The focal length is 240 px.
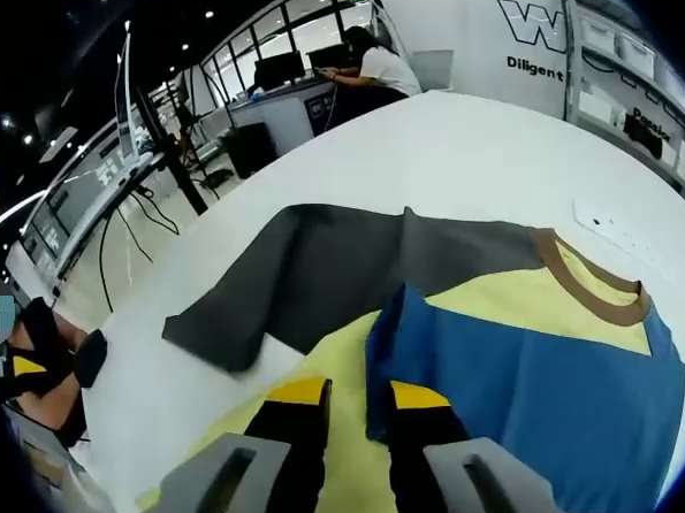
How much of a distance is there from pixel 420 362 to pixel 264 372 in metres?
0.101

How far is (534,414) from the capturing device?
0.079 meters

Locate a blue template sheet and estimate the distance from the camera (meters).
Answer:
[522,374], 0.098 meters

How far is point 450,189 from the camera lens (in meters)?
0.235

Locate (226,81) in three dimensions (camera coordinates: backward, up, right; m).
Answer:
(-4.015, 4.077, -2.689)

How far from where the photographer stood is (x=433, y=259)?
0.556 ft

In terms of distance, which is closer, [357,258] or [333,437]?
[333,437]

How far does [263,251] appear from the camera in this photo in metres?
0.202

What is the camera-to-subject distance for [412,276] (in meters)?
0.162

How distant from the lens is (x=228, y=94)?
167.30 inches

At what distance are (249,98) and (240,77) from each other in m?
2.914

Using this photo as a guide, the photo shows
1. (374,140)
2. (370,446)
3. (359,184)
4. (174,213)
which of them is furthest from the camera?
(174,213)

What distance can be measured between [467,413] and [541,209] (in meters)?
0.216

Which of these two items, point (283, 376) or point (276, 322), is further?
point (276, 322)

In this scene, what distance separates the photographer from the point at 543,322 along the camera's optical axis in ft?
0.370

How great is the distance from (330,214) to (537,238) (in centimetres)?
18.7

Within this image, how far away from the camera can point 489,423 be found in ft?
0.283

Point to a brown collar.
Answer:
(591, 280)

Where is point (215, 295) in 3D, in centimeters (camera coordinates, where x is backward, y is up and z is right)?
(-19.2, -3.3, -11.2)
